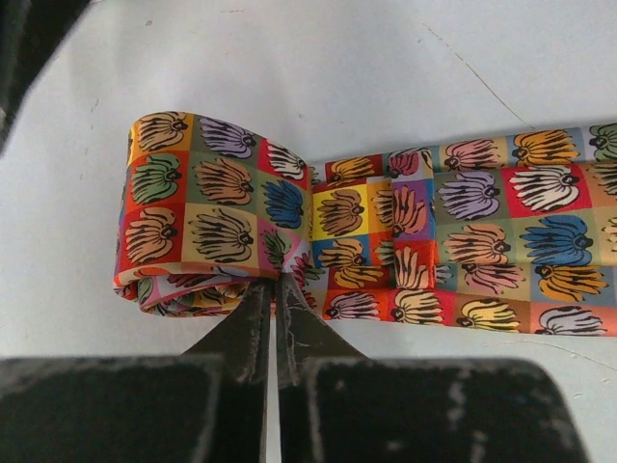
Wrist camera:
- Give the depth of the small roll @ column 198, row 207 relative to the camera.
Options: 125 millimetres | 219 millimetres
- 125 millimetres
- Compute the norm of the vector from the small roll @ column 198, row 207 to the flat strip @ column 525, row 242.
Options: 102 millimetres | 176 millimetres | 34 millimetres | 59 millimetres
- 102 millimetres
- depth from camera for point column 104, row 62
Options: 245 millimetres | 359 millimetres | 167 millimetres | 114 millimetres
- 245 millimetres
- Is distance camera to the flat strip @ column 525, row 242 smaller than 180 millimetres?
Options: Yes | No
- Yes
- Quick one: point column 284, row 98 nearer the lens than point column 168, row 197?
Options: No | Yes
- No
- Estimate the real-world distance between point column 168, row 197 and point column 104, row 62.
Options: 88 millimetres | 172 millimetres | 45 millimetres
- 172 millimetres
- I'm wondering how far point column 125, row 281 is from point column 534, row 147.
Options: 591 millimetres | 68 millimetres | 140 millimetres | 287 millimetres
- 140 millimetres
- Depth reading at point column 125, row 281?
Options: 62 millimetres | 122 millimetres
- 122 millimetres
